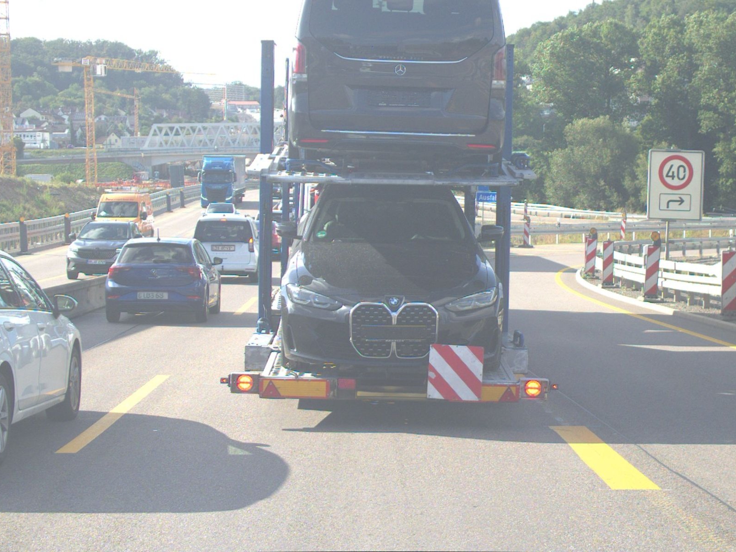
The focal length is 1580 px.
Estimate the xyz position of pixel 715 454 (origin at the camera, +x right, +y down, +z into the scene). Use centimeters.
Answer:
(250, 127, 1130)

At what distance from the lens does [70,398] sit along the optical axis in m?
12.3

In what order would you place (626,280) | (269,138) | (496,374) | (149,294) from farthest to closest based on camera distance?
(626,280) → (149,294) → (269,138) → (496,374)

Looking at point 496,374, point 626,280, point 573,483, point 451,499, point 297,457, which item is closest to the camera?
point 451,499

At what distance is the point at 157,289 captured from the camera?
2586cm

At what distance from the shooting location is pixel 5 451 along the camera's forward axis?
397 inches

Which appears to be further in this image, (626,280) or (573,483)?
(626,280)

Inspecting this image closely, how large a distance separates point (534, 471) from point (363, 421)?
9.22ft

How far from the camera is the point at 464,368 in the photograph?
1225cm

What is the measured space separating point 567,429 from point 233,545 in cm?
523

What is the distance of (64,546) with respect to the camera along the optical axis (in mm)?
7946

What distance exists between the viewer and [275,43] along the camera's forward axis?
51.3 ft

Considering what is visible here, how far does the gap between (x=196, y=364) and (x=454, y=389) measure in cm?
693

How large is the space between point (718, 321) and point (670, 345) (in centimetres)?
517

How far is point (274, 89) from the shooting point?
1566cm

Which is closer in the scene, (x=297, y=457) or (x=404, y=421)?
(x=297, y=457)

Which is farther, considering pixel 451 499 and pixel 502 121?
pixel 502 121

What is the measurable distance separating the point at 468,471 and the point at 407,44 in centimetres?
389

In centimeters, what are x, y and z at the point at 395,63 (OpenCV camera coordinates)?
(22, -171, 1274)

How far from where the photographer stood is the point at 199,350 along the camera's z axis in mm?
20920

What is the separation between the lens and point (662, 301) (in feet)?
109

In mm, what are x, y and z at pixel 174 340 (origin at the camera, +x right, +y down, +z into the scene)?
(-2774, 913, 22656)

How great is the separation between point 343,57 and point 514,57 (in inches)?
54.8
